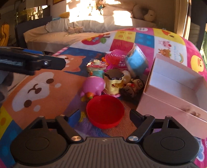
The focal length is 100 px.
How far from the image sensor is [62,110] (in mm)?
169

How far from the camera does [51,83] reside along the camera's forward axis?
22.6 cm

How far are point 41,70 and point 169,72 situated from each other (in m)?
0.424

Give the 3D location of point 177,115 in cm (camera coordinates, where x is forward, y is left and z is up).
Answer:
(12.5, -12.3, -4.8)

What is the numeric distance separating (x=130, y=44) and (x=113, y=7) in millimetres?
1073

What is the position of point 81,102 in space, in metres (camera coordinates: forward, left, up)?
(0.189, 0.047, -0.030)

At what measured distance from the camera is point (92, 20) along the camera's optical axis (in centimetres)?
117.7

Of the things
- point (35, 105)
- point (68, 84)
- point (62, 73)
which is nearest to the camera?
point (35, 105)

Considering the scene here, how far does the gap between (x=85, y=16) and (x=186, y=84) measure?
159.2cm

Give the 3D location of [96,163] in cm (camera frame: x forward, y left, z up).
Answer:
(3.7, 0.4, -3.7)

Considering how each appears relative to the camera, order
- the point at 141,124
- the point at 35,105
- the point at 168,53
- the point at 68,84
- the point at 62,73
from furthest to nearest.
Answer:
1. the point at 168,53
2. the point at 62,73
3. the point at 68,84
4. the point at 35,105
5. the point at 141,124

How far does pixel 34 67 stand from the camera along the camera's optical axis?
0.087 m

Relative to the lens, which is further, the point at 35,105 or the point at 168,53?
the point at 168,53

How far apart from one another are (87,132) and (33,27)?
8.418 feet

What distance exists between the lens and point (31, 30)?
1.382m

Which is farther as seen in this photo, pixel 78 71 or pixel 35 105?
pixel 78 71

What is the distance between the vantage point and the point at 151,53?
0.384 metres

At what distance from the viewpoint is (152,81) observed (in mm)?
252

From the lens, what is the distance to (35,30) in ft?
4.770

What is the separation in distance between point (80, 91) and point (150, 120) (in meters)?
0.168

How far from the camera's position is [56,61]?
12.2 centimetres

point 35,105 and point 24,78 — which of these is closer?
point 35,105

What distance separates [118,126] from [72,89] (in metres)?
0.130
